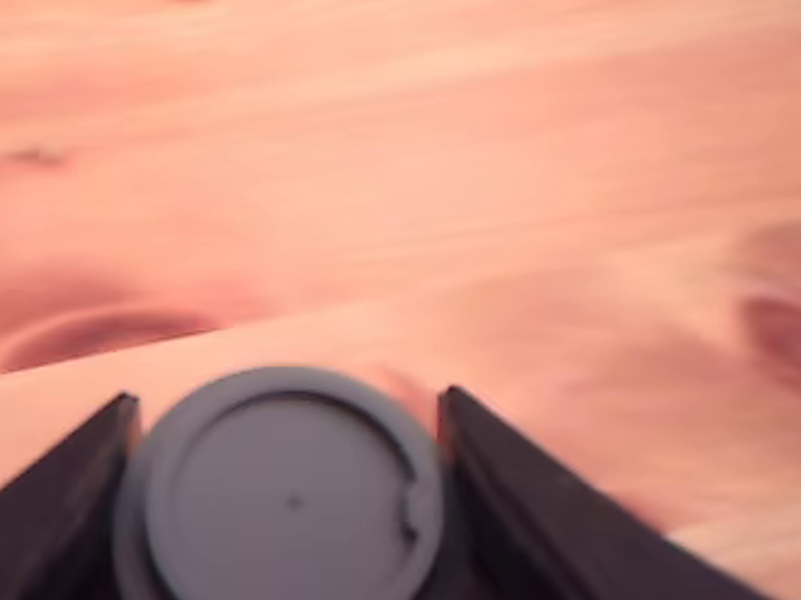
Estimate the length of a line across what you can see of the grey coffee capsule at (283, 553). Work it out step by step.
True size ≈ 3.0 cm
Endpoints: (123, 597), (444, 510)
Apparent size = √((444 - 123)² + (597 - 510)²) = 333 px
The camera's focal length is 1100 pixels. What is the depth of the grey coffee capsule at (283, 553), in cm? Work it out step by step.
Distance = focal length × true size / apparent size = 1100 × 3.0 / 333 = 9.9 cm
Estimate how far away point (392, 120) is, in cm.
21.9
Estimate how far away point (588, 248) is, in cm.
19.2
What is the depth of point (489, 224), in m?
0.20
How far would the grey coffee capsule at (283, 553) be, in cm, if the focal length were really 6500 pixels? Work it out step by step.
Distance = focal length × true size / apparent size = 6500 × 3.0 / 333 = 58.6 cm
